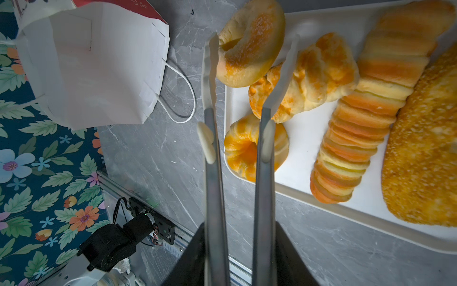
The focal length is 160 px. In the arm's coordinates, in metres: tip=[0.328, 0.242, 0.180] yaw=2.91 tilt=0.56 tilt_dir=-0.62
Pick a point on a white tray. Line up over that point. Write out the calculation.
White tray: pixel (351, 21)
Where the gripper would land: (294, 147)
Error right in the image ≈ 0.046 m
Error up in the image ≈ 0.138 m
Image right, in the arm's axes = (cos(yaw), sin(yaw)) = (cos(2.91), sin(2.91)) = (-0.973, 0.230)
Image up, in the arm's axes = (-sin(yaw), cos(yaw)) = (-0.230, -0.973)
Move = error right * image right + error up * image up = 0.046 * (-0.973, 0.230) + 0.138 * (-0.230, -0.973) = (-0.076, -0.124) m
Target = tip + move = (0.328, 0.242) + (-0.076, -0.124) = (0.252, 0.118) m
Distance to move = sqrt((-0.076)^2 + (-0.124)^2) = 0.145 m
Lined up before moving (within 0.02 m)? 0.145 >= 0.02, so no
